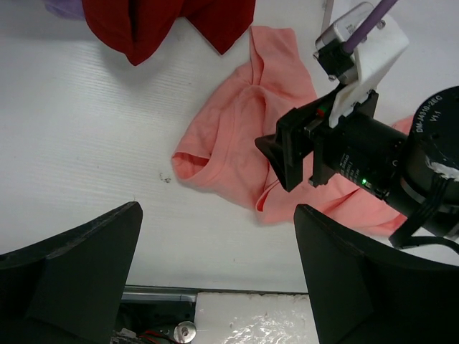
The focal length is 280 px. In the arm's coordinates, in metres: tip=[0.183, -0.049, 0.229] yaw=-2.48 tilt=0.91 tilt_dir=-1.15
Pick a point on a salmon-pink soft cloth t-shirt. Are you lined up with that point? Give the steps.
Salmon-pink soft cloth t-shirt: pixel (217, 159)
Spot straight below the gripper: (171, 188)
Offset right in the image ≈ 0.054 m
Offset up in the image ≈ 0.037 m
Image right, in the arm's axes = (cos(yaw), sin(yaw)) = (cos(-2.48), sin(-2.48)) = (-0.789, -0.614)
Image up, in the arm's axes = (-sin(yaw), cos(yaw)) = (0.614, -0.789)
Move = offset right * image right + offset up * image up = 0.054 * (-0.789, -0.614) + 0.037 * (0.614, -0.789) = (-0.020, -0.062) m
Goal = tip + move = (0.183, -0.049) + (-0.020, -0.062) = (0.163, -0.111) m
Distance to move = sqrt((-0.020)^2 + (-0.062)^2) = 0.065 m
Lined up (within 0.02 m)? 0.065 >= 0.02, so no
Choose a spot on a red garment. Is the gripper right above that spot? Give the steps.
Red garment: pixel (133, 26)
Spot straight below the gripper: (171, 188)
Offset right in the image ≈ -0.046 m
Offset up in the image ≈ 0.155 m
Image right, in the arm's axes = (cos(yaw), sin(yaw)) = (cos(-2.48), sin(-2.48)) = (-0.789, -0.614)
Image up, in the arm's axes = (-sin(yaw), cos(yaw)) = (0.614, -0.789)
Move = offset right * image right + offset up * image up = -0.046 * (-0.789, -0.614) + 0.155 * (0.614, -0.789) = (0.131, -0.094) m
Goal = tip + move = (0.183, -0.049) + (0.131, -0.094) = (0.314, -0.143) m
Distance to move = sqrt(0.131^2 + (-0.094)^2) = 0.161 m
Lined up (within 0.02 m)? 0.161 >= 0.02, so no
